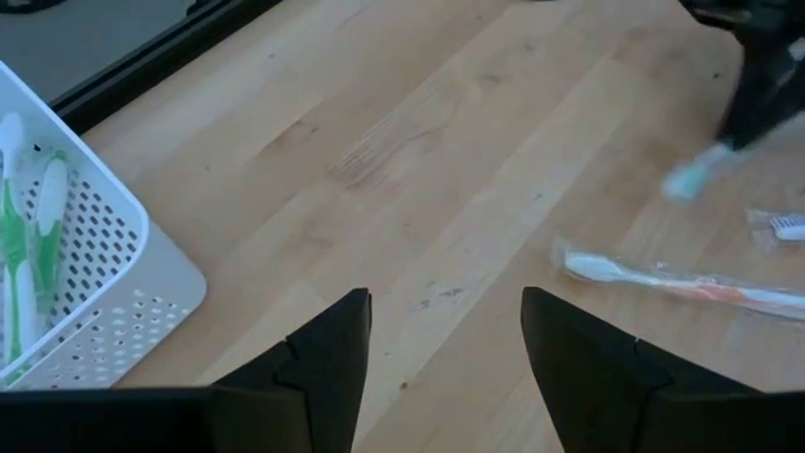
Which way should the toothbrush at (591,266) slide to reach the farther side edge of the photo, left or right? Left.
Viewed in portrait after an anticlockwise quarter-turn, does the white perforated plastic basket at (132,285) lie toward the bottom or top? Bottom.
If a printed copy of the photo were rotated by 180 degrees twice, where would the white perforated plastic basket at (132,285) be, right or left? Left.
